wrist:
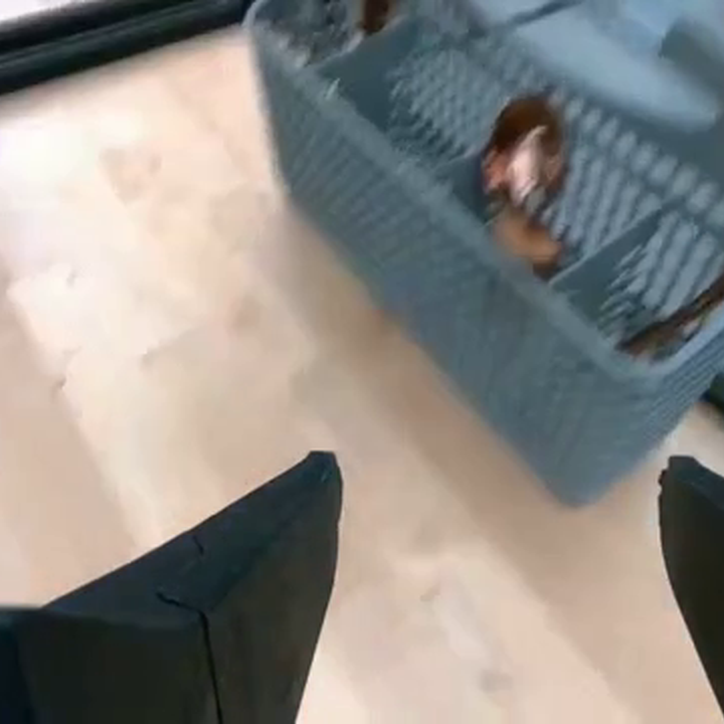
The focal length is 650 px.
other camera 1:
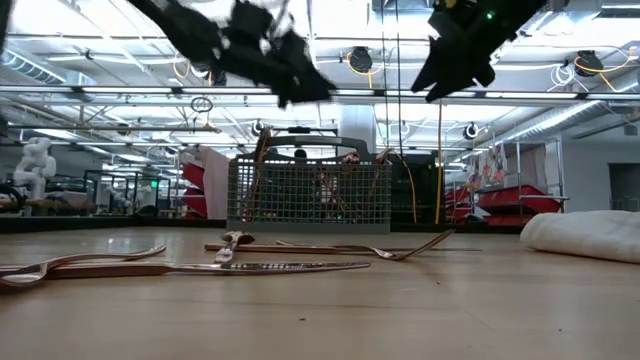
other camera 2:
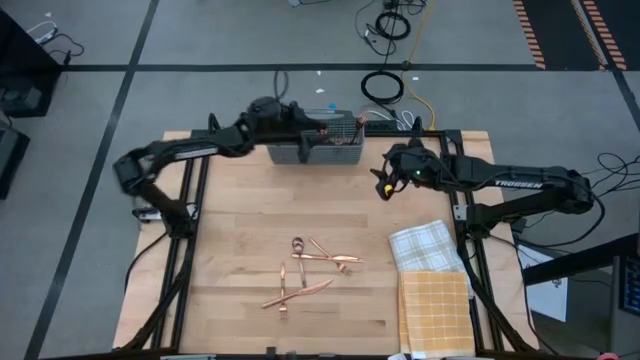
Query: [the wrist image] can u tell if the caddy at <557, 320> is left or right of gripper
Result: right
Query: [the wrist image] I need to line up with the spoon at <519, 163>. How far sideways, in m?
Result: right 0.028
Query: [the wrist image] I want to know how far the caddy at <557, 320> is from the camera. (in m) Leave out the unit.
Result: 0.275
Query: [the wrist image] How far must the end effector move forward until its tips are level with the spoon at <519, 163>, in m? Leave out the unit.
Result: 0.247
